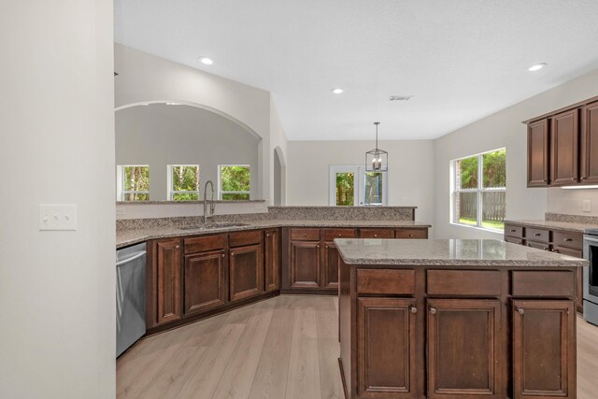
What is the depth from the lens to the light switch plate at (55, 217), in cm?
144.8
